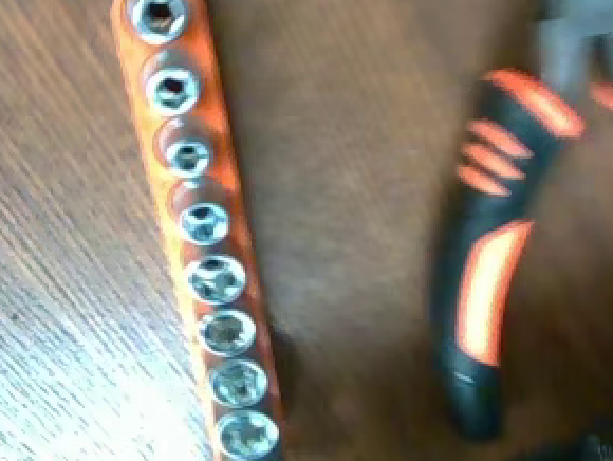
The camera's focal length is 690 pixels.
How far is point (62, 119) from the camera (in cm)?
13.8
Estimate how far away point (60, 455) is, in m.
0.174
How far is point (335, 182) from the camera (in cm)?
15.2
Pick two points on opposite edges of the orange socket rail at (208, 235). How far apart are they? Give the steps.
True span: about 1.7 cm
Edge pixels: (166, 245), (247, 228)
Apparent span = sqrt((247 - 166)^2 + (245 - 228)^2) = 83 px
